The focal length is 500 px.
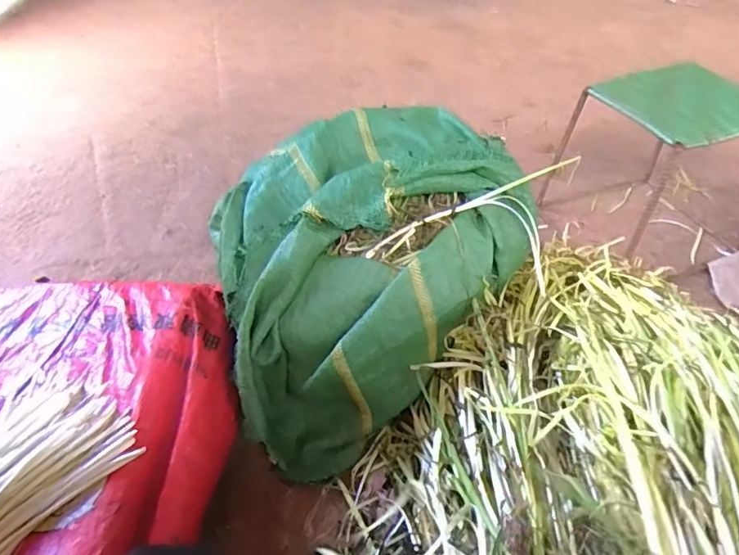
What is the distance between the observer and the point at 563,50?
192.8cm

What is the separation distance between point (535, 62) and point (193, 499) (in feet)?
5.887

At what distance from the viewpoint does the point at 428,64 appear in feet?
6.369

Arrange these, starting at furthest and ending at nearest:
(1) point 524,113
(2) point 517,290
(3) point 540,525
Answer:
(1) point 524,113 > (2) point 517,290 > (3) point 540,525

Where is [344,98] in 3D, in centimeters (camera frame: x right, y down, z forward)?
(-8.5, -60.4, 168.8)

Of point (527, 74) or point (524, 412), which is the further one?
point (527, 74)

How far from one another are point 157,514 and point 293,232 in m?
0.371

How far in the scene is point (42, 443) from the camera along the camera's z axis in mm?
521

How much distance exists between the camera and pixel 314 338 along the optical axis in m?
0.658

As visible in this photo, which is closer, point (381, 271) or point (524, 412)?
point (524, 412)

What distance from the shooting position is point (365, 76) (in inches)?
77.05

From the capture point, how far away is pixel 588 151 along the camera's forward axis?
1.332m

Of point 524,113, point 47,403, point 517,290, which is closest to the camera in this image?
point 47,403

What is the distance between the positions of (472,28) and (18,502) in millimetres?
2190

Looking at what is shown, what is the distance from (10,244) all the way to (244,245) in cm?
79.4

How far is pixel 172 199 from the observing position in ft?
4.219

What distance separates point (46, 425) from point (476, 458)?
1.582 ft

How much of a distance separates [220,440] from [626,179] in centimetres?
111.1

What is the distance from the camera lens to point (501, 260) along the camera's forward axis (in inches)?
27.78

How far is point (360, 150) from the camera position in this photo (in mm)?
802

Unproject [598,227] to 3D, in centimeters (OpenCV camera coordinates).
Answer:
(52.3, -11.5, 115.5)

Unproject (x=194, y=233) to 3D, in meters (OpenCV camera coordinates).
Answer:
(-0.434, -0.108, 1.225)

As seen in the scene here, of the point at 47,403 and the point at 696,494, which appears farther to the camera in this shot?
the point at 47,403
